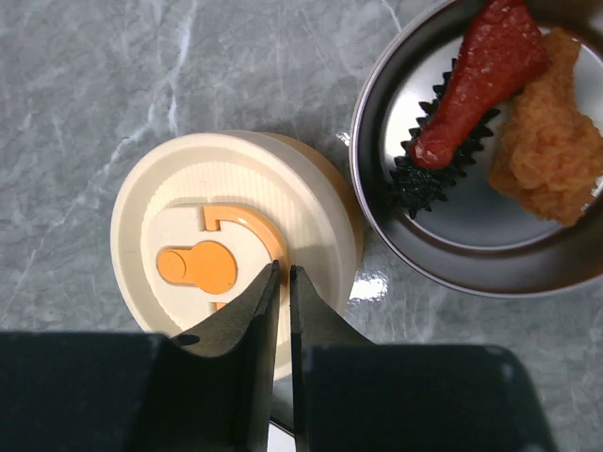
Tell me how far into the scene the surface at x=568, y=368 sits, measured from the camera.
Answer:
around 190 mm
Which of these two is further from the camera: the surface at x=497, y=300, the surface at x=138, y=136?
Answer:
the surface at x=138, y=136
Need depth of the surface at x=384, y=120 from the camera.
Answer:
around 174 mm
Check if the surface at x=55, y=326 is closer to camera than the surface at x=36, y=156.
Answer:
no
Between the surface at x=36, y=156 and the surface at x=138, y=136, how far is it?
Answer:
around 94 mm
